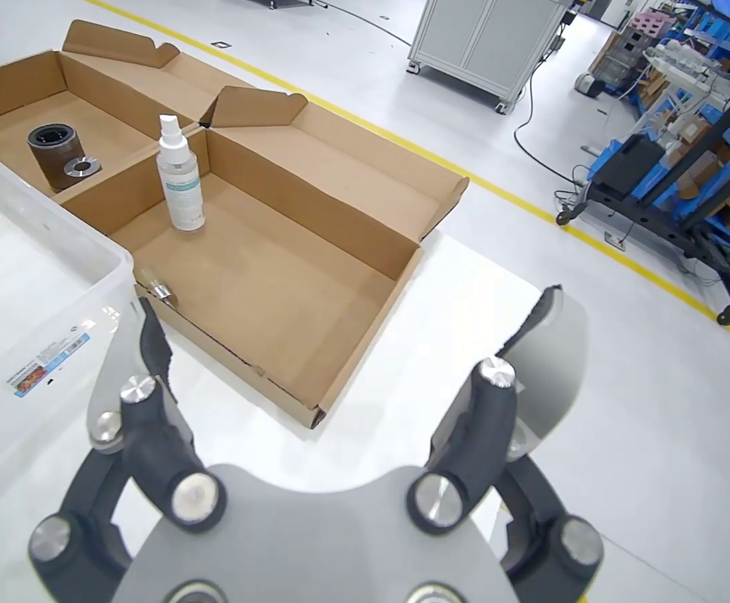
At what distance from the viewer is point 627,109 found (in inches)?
127.10

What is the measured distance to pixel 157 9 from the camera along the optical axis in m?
2.077

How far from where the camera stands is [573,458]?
38.88 inches

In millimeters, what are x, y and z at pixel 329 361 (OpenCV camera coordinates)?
(-37, 62, 340)

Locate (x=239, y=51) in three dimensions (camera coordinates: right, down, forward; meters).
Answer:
(-0.839, -1.687, 1.948)

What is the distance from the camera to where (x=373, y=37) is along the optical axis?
270.3 cm

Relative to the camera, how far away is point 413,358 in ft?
1.197

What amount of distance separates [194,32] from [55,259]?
102.97 inches

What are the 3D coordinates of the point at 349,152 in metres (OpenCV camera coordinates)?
(-0.027, -0.261, 0.548)

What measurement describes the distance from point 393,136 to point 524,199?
78.2 centimetres

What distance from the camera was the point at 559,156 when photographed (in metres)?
2.128

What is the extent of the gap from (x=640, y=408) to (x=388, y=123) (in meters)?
1.770

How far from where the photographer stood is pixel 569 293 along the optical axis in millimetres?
1385

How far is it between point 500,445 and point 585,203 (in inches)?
74.81

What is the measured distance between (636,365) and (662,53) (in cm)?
232.8

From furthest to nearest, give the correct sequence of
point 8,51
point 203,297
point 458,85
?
1. point 458,85
2. point 8,51
3. point 203,297

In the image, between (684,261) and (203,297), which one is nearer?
(203,297)

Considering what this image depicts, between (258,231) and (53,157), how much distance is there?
243mm

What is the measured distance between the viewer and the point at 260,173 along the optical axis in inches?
15.76

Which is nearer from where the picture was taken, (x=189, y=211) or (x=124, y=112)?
(x=189, y=211)

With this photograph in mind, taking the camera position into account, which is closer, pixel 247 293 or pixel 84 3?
pixel 247 293

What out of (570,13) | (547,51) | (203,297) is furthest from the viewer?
(547,51)

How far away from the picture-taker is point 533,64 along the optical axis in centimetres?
204.3
